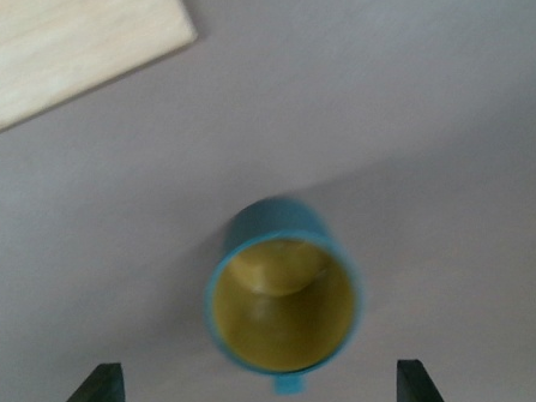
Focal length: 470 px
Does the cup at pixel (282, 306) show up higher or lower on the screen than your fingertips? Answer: higher
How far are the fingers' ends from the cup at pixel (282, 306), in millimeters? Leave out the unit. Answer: 165
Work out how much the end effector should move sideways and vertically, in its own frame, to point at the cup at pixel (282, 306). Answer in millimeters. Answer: 6 to the right / 34 down
